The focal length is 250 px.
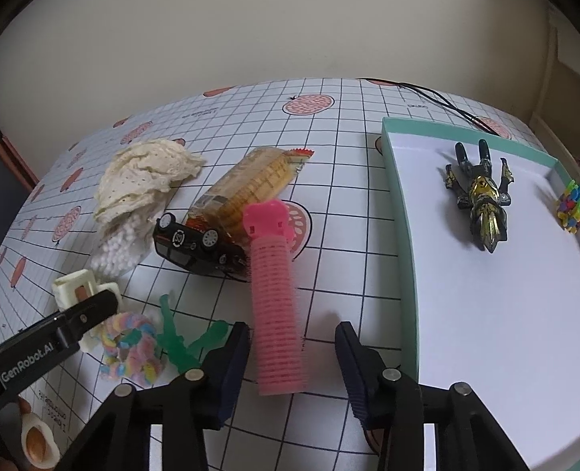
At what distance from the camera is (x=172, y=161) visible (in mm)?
176

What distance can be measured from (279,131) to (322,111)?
2.47 inches

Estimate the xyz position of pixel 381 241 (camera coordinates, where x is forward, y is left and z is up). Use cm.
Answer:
(15.2, -5.9, -0.3)

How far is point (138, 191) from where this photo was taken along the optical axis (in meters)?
0.15

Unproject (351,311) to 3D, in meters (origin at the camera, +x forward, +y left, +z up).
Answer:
(0.128, -0.034, -0.041)

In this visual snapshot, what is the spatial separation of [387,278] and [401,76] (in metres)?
0.42

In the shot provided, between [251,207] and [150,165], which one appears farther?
[150,165]

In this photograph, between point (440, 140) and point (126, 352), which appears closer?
point (126, 352)

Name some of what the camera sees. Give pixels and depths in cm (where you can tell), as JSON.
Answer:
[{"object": "black toy car", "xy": [197, 242], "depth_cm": 13.5}, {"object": "pink hair roller", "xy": [277, 302], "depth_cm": 11.4}, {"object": "teal-rimmed white tray", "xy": [400, 222]}, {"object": "pastel scrunchie", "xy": [133, 350], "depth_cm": 10.3}, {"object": "snack packet", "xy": [253, 186], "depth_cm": 16.3}]

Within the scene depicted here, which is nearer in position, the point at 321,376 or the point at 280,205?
the point at 321,376

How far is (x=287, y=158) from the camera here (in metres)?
0.18

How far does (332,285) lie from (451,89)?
1.530 ft

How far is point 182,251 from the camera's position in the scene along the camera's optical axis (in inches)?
5.38

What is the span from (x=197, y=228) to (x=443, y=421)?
164 millimetres

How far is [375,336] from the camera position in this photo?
118 mm

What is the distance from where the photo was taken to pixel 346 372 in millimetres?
88

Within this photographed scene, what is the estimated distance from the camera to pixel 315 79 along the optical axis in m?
0.34

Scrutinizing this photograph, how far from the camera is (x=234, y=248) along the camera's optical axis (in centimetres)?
13.4
